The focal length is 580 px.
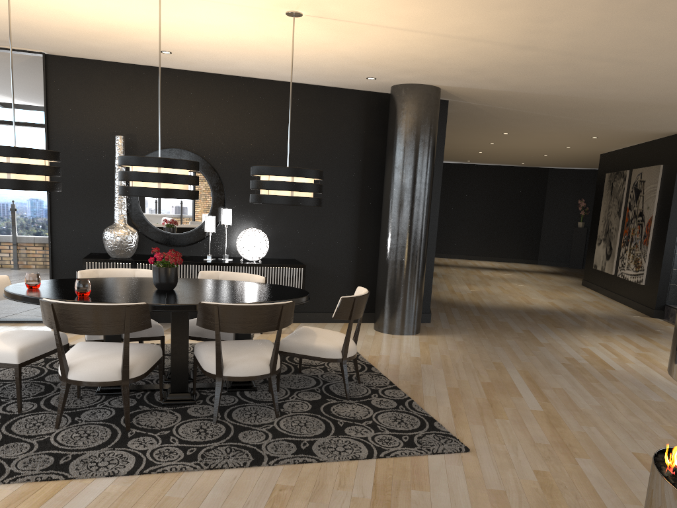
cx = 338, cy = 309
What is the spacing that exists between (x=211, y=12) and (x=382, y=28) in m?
1.24

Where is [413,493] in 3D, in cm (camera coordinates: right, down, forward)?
(39, 95, 304)

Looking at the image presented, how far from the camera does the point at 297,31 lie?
14.8 ft

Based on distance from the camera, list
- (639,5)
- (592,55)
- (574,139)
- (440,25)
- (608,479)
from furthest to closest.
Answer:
1. (574,139)
2. (592,55)
3. (440,25)
4. (639,5)
5. (608,479)

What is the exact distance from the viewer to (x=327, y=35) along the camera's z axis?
458 cm

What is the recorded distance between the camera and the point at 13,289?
3.85m

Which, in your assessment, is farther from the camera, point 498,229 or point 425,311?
point 498,229

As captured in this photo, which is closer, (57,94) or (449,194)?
(57,94)

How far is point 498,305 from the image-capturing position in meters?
9.23

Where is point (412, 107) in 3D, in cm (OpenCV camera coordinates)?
(79, -216, 623)

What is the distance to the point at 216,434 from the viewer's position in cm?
357

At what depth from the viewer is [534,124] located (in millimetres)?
8501

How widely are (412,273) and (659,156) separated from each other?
5.32 m

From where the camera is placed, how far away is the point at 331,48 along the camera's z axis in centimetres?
497

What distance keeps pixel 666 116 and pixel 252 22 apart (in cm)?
550

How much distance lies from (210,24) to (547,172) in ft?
45.6

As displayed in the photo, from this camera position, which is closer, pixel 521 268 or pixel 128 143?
pixel 128 143

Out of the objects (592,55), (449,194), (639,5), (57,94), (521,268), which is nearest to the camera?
(639,5)

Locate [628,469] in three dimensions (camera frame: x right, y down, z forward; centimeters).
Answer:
(172, 95, 347)

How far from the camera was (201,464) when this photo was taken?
3.18 m

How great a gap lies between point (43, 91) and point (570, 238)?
14252mm

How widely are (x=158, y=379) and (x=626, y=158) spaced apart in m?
9.51

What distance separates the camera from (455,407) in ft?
14.4
